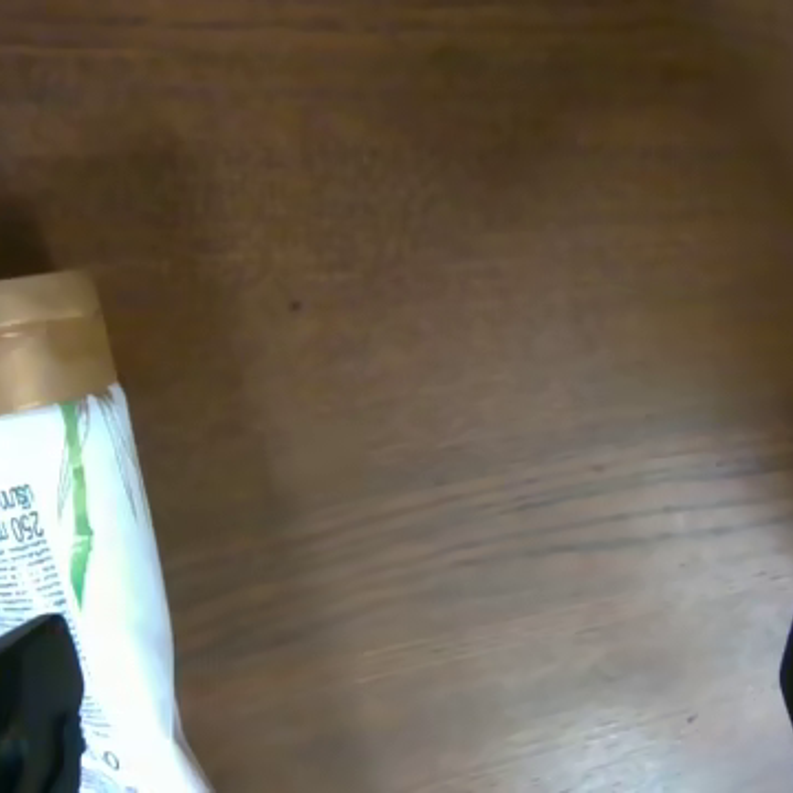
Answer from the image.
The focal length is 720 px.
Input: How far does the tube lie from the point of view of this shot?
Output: 146 millimetres
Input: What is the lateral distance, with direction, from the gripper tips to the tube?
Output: left by 83 millimetres
